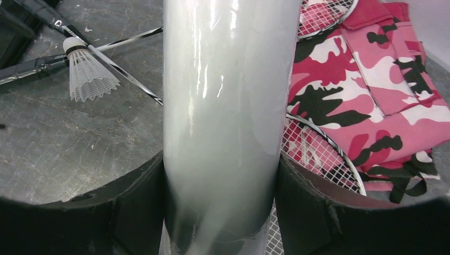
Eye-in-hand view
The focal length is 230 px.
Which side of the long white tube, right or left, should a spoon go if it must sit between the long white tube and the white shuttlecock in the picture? left
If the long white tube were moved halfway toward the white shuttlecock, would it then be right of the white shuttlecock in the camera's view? yes
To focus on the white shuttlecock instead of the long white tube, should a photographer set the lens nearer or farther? farther
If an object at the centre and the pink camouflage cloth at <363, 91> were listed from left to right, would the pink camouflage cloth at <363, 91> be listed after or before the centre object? after
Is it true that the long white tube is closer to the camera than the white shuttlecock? yes
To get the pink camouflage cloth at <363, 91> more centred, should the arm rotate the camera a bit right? yes
